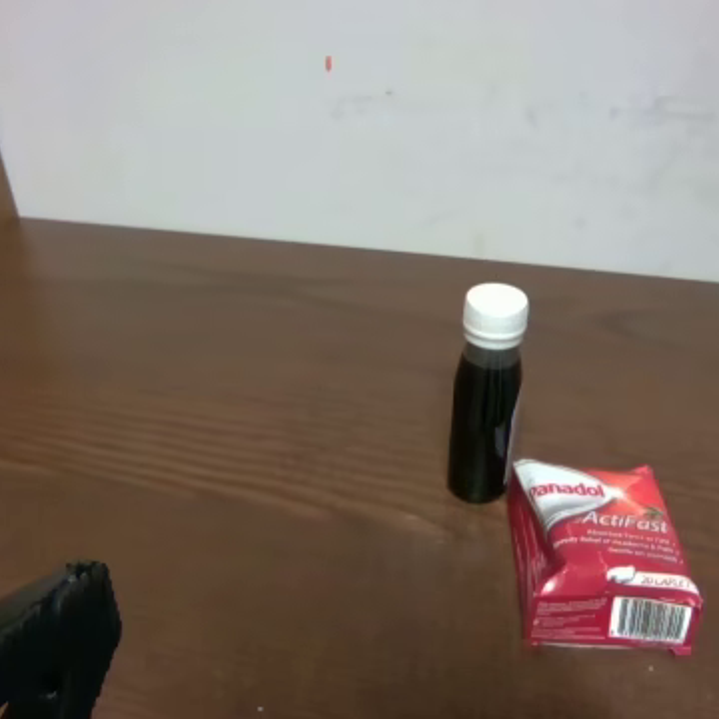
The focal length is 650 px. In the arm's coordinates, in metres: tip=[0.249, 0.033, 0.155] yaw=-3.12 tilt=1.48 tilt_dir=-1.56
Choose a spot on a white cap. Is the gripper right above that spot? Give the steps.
White cap: at (496, 314)
Where the gripper would land: below the image
Error right in the image: about 0.044 m
Error up in the image: about 0.200 m
Image right, in the arm's axes = (cos(yaw), sin(yaw)) = (cos(-3.12), sin(-3.12)) = (-1.000, -0.022)
Image up, in the arm's axes = (-sin(yaw), cos(yaw)) = (0.022, -1.000)
Move = error right * image right + error up * image up = 0.044 * (-1.000, -0.022) + 0.200 * (0.022, -1.000) = (-0.040, -0.201) m
Goal = tip + move = (0.249, 0.033) + (-0.040, -0.201) = (0.209, -0.168) m
Length of the move = sqrt((-0.040)^2 + (-0.201)^2) = 0.205 m
Lined up (within 0.02 m)? 0.205 >= 0.02, so no
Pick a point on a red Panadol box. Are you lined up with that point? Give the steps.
Red Panadol box: at (600, 556)
Where the gripper would land: below the image
Error right in the image: about 0.086 m
Error up in the image: about 0.122 m
Image right, in the arm's axes = (cos(yaw), sin(yaw)) = (cos(-3.12), sin(-3.12)) = (-1.000, -0.022)
Image up, in the arm's axes = (-sin(yaw), cos(yaw)) = (0.022, -1.000)
Move = error right * image right + error up * image up = 0.086 * (-1.000, -0.022) + 0.122 * (0.022, -1.000) = (-0.083, -0.124) m
Goal = tip + move = (0.249, 0.033) + (-0.083, -0.124) = (0.166, -0.091) m
Length of the move = sqrt((-0.083)^2 + (-0.124)^2) = 0.149 m
Lined up (within 0.02 m)? 0.149 >= 0.02, so no
